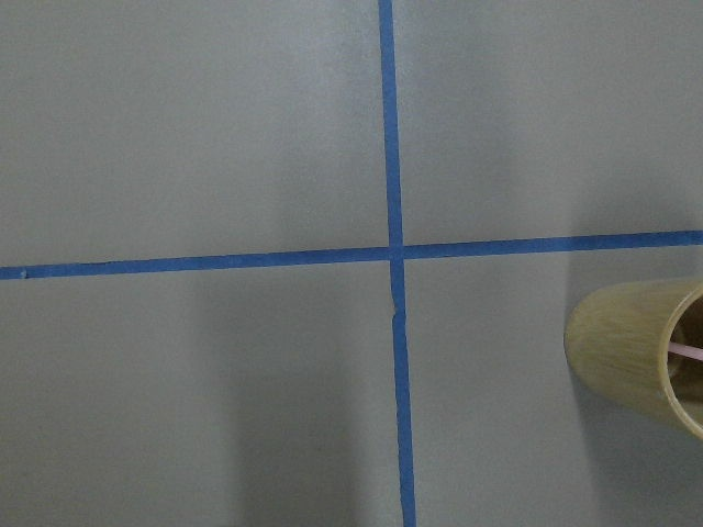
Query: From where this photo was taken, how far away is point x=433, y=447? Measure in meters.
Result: 0.36 m.
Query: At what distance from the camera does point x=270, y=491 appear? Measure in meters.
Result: 0.37 m.
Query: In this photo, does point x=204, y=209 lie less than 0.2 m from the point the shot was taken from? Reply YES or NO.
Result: NO.
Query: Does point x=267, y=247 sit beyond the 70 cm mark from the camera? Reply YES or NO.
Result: NO.
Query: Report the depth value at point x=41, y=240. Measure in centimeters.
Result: 39 cm.
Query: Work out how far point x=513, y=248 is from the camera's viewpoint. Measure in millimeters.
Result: 362 mm.
